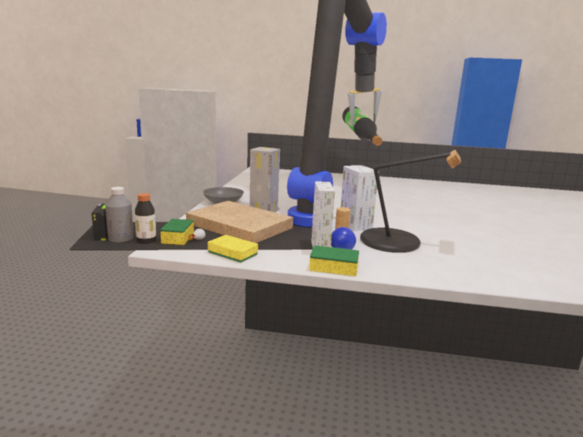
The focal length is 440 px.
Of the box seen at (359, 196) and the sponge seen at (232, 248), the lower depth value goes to the sponge.
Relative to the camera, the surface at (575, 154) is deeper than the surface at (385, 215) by 2.4 feet.
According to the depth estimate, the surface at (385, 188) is 6.0 feet from the camera.
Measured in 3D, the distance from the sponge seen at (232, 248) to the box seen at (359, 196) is 1.4 feet.
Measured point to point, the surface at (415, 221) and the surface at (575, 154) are 3.3 feet apart.
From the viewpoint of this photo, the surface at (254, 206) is 4.6 feet away.
